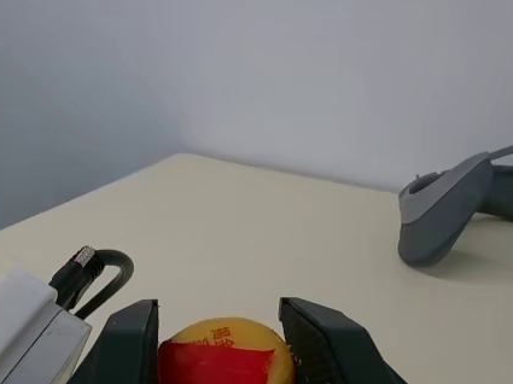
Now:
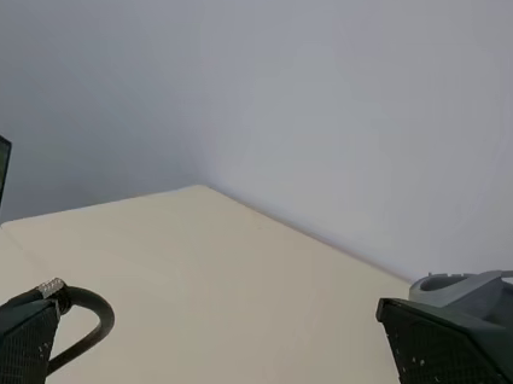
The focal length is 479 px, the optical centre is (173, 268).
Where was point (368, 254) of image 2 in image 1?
[360, 177]
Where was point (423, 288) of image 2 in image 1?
[411, 191]
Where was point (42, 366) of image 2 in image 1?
on the gripper
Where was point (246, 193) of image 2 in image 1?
[226, 149]
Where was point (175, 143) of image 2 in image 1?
[145, 118]
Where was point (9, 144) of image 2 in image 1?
out of view
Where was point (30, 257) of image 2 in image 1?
[19, 262]
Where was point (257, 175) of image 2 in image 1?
[232, 128]
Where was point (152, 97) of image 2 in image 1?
[112, 78]
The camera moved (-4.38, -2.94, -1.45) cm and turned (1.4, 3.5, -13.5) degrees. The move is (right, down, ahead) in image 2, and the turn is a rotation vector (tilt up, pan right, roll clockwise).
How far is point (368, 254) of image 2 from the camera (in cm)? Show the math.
In image 1: (360, 177)
Lens distortion: small
Corrected for the turn = (360, 177) rotated by (-1.4, -3.5, 13.5) degrees = (341, 232)
Disparity in x = 341 - 368 = -27 px
Pixels from centre = 341 - 173 = 168 px
Depth = (focal length * move right - pixels from centre * move ahead) / disparity = (479 * (-4.38) - 168 * (-1.45)) / (-27) = (-2098.02 - (-243.6)) / (-27) = -1854.42 / (-27) = 68.7 cm
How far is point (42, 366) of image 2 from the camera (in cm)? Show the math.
In image 1: it moves with the camera, so can't triangulate
Depth: about 8.6 cm
